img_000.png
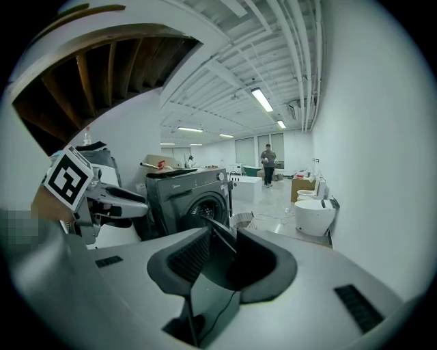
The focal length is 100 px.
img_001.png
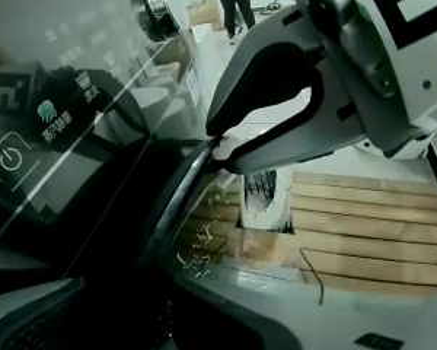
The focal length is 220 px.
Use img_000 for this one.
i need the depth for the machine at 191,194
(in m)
Maybe 0.70 m.
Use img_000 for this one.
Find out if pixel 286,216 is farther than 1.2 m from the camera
Yes
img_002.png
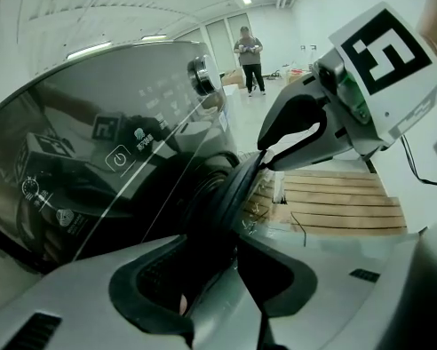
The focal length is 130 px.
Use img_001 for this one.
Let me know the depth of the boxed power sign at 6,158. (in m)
About 0.06 m from the camera.
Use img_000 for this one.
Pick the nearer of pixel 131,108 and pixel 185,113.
That would be pixel 131,108.
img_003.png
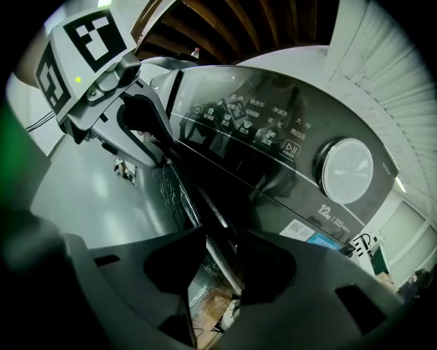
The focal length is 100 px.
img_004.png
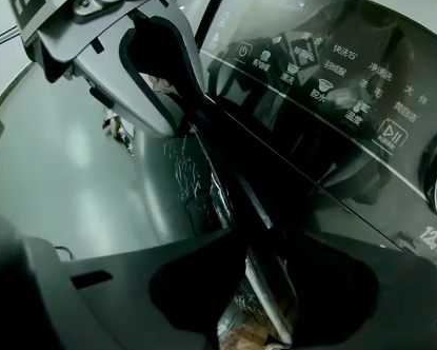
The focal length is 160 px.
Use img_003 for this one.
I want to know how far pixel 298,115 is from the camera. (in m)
Roughly 0.08 m.
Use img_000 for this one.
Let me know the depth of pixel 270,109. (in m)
Close to 2.99 m.
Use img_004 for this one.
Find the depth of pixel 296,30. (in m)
It's about 0.08 m away.
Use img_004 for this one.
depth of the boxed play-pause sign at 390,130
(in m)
0.06 m or so.
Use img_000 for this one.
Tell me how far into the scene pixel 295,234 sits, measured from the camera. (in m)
It's about 1.62 m away.
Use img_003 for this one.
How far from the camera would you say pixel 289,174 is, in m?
It's 0.10 m away.
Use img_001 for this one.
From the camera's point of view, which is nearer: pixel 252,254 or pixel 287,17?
That's pixel 287,17.
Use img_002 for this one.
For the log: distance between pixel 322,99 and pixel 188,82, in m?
Around 0.17 m, point to point.
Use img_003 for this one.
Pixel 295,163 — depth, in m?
About 0.10 m from the camera.
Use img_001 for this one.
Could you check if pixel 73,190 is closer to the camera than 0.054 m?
No
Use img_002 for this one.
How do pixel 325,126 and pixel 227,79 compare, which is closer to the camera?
Pretty sure it's pixel 325,126.
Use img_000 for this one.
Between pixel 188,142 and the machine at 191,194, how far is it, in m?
The distance is about 6.07 m.
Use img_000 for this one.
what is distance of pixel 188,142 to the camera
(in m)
It's roughly 6.11 m from the lens.
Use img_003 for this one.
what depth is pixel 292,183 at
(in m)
Roughly 0.10 m.
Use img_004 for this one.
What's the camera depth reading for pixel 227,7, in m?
I'd estimate 0.12 m.
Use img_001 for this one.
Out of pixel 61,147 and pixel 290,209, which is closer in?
pixel 61,147
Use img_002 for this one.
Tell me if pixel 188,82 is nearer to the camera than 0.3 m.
Yes
